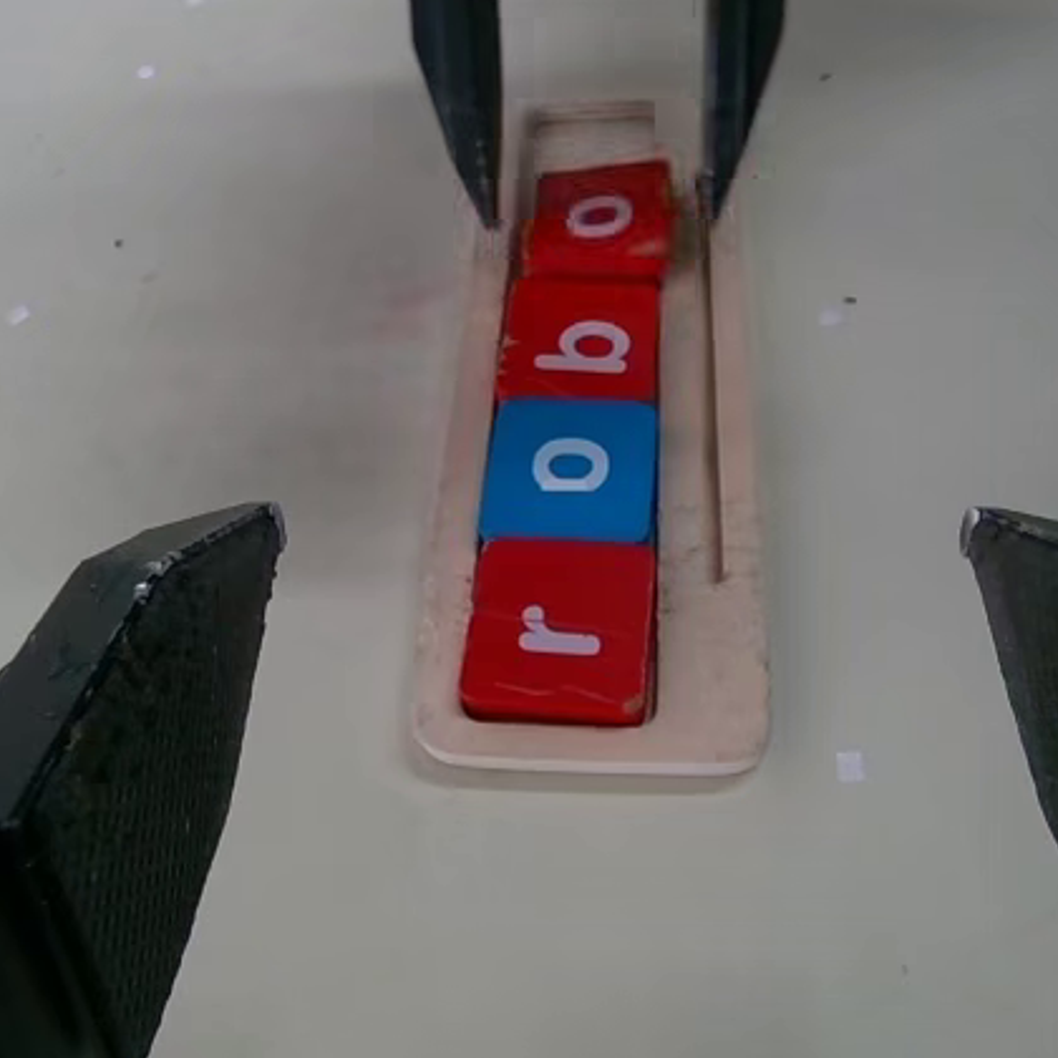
If someone slid the blue block at 570,474 over to the wooden tray at 711,724, would it travel up or down in the frame? Return JSON.
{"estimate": "down"}
which way should the wooden tray at 711,724 move sideways to be horizontally centered in the image? one word please. Return JSON.
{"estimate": "left"}
Does the blue block at 570,474 measure under 7 cm across? Return JSON.
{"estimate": true}
